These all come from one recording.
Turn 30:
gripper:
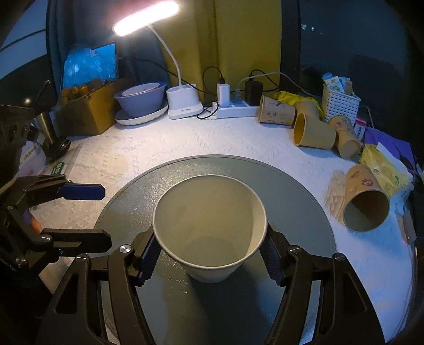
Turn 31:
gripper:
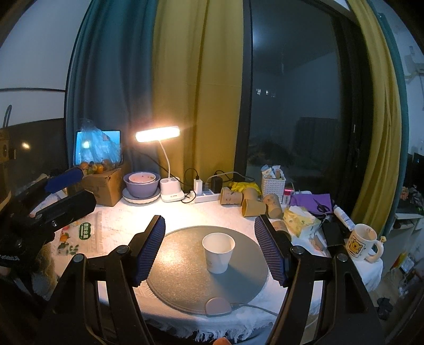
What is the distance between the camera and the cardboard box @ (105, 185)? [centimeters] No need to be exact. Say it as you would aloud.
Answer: Fifty-five centimetres
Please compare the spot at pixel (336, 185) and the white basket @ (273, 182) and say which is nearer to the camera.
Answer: The white basket @ (273, 182)
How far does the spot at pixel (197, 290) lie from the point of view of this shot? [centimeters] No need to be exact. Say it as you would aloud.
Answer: Twenty-nine centimetres
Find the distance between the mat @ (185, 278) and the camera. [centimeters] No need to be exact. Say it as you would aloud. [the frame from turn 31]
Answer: Thirty-two centimetres
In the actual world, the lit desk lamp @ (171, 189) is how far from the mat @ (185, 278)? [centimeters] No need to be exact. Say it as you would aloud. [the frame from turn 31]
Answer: Forty-four centimetres
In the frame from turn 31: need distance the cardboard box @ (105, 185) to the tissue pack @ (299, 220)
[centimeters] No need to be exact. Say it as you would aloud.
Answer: Seventy-two centimetres
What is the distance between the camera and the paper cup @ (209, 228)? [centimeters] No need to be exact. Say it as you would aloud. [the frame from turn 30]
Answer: Fourteen centimetres
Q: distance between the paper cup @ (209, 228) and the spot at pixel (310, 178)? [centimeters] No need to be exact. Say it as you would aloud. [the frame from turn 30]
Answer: Nineteen centimetres
